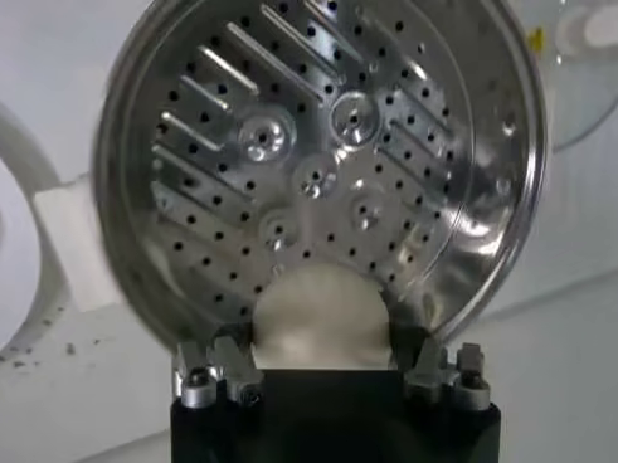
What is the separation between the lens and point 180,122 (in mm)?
288

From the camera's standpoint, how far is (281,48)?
29.0 centimetres

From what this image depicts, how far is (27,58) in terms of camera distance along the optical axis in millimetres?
370

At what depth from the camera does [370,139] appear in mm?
328

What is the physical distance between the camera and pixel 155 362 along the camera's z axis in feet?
1.636

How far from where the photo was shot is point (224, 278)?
33.3 cm

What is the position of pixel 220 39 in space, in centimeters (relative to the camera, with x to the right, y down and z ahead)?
(-5.9, -12.8, 27.7)

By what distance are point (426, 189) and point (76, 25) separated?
0.345 m

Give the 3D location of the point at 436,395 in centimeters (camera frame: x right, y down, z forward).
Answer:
(4.6, 5.9, 15.0)

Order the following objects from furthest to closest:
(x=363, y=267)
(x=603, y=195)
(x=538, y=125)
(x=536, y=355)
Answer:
(x=603, y=195)
(x=536, y=355)
(x=363, y=267)
(x=538, y=125)

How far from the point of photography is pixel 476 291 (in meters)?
0.327

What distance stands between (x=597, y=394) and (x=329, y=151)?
426mm

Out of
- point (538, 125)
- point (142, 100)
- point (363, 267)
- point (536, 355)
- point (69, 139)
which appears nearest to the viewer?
point (142, 100)

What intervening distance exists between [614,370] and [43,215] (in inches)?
24.06

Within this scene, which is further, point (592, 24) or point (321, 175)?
point (592, 24)

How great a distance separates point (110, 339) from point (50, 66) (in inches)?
11.51

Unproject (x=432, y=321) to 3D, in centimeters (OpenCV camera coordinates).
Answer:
(9.8, 7.2, 33.3)

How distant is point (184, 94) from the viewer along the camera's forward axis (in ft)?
0.928

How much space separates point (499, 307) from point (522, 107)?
0.418 m

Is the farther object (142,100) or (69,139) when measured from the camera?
(69,139)

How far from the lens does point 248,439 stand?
129mm

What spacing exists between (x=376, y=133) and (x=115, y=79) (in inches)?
7.58

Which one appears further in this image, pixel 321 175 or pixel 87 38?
pixel 87 38
